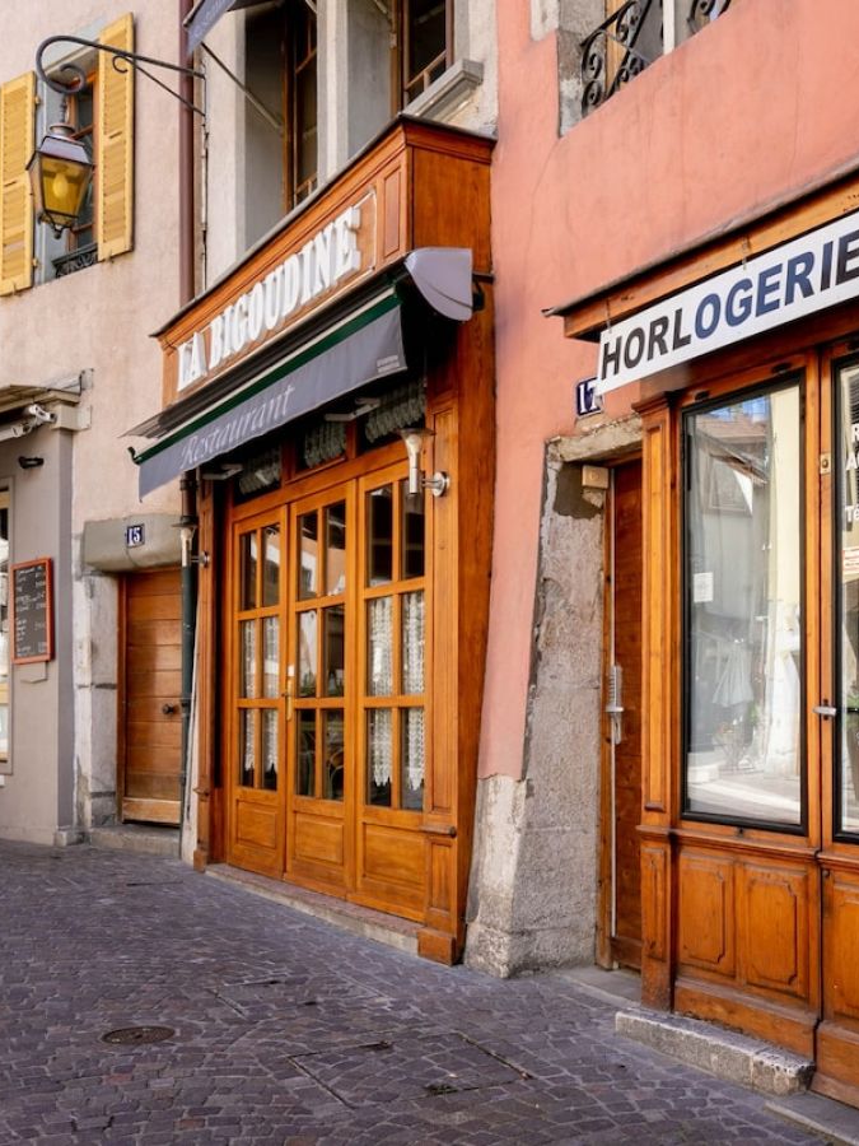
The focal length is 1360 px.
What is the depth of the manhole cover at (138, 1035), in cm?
522.3
